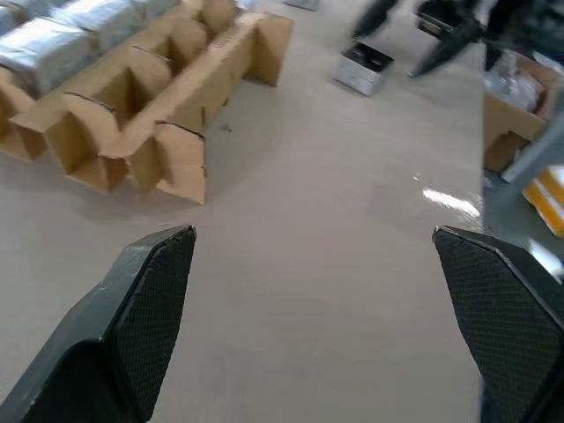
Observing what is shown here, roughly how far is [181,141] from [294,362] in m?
0.106

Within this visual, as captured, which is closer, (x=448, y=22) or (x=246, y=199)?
(x=246, y=199)

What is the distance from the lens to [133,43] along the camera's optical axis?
0.203m

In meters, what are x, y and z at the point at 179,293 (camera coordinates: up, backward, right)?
(-0.020, -0.088, -0.026)

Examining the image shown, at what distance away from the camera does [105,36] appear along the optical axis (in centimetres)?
19.6

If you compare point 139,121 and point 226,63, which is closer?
point 139,121

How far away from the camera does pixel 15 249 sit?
148 mm

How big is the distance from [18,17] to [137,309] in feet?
0.709

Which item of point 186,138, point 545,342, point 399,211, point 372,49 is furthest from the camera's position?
point 372,49

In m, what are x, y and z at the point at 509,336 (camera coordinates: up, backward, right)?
(-0.025, -0.069, 0.046)

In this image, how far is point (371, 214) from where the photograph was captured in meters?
0.204

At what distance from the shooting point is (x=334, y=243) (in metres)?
0.184

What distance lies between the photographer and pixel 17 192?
0.541 feet

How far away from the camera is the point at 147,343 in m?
0.069

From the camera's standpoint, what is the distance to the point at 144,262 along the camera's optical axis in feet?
0.237

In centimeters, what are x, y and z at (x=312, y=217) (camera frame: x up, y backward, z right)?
(-0.2, -19.3, 1.7)

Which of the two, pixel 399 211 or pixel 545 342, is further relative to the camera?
pixel 399 211

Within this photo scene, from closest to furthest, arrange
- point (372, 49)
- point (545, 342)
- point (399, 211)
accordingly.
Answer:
point (545, 342)
point (399, 211)
point (372, 49)

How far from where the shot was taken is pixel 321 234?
0.612 feet

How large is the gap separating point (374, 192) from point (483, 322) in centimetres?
14.3

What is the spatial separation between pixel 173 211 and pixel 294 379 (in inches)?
3.85

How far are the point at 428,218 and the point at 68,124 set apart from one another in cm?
20.1

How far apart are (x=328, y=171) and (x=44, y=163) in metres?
0.158
